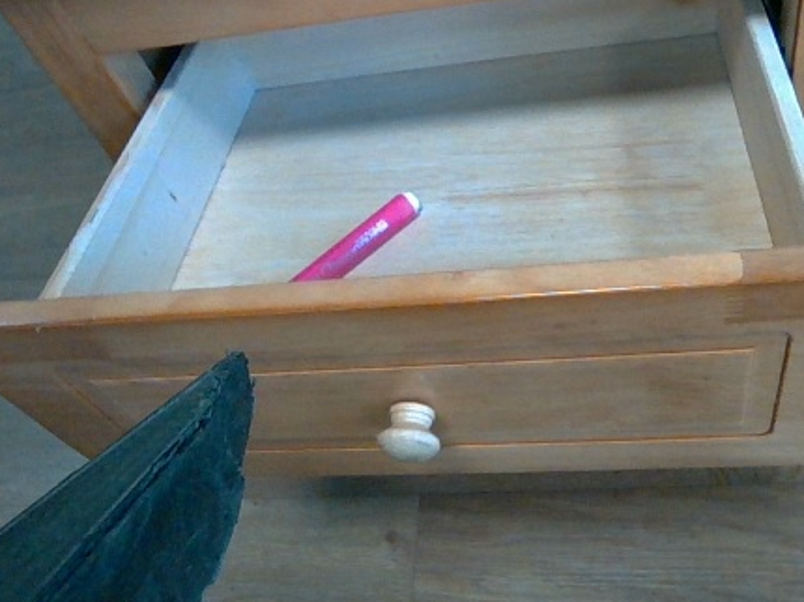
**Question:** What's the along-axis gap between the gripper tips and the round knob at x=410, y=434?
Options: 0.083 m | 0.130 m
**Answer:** 0.130 m

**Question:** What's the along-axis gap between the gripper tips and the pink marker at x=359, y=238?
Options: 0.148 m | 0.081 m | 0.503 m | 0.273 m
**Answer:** 0.273 m

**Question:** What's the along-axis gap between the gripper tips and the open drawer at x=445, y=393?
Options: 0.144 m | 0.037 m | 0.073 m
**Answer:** 0.144 m

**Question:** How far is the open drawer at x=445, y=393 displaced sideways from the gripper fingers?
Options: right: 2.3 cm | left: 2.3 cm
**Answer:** left: 2.3 cm

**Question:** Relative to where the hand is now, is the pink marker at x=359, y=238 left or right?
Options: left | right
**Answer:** left

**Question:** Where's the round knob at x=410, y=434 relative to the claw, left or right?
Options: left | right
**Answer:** left

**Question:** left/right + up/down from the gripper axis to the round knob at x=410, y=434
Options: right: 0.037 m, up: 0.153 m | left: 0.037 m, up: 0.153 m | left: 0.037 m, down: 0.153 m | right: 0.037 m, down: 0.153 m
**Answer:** left: 0.037 m, down: 0.153 m

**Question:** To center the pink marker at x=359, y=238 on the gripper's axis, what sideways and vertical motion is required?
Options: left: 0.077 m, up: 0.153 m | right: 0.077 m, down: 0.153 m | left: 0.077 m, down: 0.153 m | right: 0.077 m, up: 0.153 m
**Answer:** left: 0.077 m, down: 0.153 m

